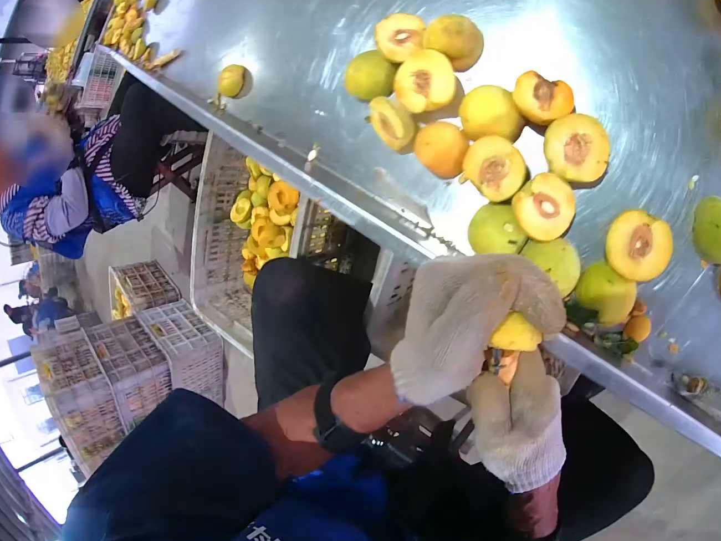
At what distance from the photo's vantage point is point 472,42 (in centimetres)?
27.3

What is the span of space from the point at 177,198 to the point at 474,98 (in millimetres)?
1448

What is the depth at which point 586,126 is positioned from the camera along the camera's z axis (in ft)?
0.75

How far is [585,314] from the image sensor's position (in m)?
0.26

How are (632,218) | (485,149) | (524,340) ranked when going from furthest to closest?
1. (485,149)
2. (632,218)
3. (524,340)

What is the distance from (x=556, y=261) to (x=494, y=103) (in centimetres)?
15.6

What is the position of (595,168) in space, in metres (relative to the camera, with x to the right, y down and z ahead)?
(0.205, -0.090, 0.238)

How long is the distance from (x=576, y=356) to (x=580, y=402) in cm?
37.3

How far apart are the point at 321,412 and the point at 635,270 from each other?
30.5cm

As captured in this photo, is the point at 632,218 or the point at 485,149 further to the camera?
the point at 485,149

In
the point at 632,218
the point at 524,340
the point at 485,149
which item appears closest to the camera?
the point at 524,340

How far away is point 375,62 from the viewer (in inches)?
12.76

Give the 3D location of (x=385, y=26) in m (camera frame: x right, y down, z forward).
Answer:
(0.015, -0.258, 0.293)

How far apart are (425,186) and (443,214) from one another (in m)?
0.04

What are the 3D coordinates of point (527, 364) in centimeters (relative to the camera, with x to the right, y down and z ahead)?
(11.9, 7.0, 22.1)

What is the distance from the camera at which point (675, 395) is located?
22.7cm

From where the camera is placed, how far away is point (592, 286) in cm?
25.6

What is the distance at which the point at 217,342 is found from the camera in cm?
132.4

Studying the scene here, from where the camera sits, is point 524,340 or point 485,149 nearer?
point 524,340

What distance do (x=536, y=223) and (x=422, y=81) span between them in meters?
0.18

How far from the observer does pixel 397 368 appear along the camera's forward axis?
0.24 metres

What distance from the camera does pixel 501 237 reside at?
29.0 cm
